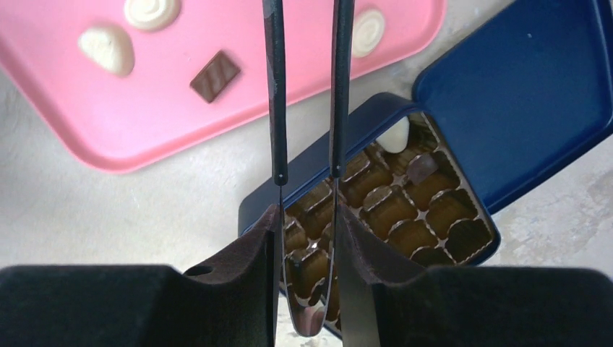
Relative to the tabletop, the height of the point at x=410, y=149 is 33 mm.
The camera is 261 mm above the tabletop.
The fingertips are 134 mm off the tabletop.
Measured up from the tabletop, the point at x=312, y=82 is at 0 mm.
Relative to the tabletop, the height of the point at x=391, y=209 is 42 mm.
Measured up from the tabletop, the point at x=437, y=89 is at 0 mm.
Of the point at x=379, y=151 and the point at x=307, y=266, the point at x=307, y=266 is higher.
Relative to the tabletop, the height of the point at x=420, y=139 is 34 mm.
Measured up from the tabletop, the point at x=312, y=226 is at 42 mm.
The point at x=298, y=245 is 46 mm above the tabletop.
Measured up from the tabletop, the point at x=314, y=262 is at 49 mm.
